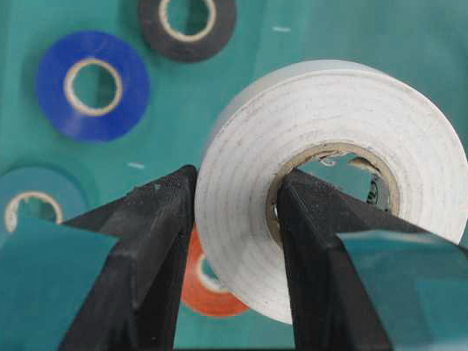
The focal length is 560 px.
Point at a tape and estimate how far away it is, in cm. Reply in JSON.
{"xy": [83, 122], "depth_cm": 38.9}
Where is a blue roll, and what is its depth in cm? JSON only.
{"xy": [43, 183], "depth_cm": 39.3}
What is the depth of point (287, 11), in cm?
41.2
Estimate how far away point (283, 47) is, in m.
0.416
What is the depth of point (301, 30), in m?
0.415
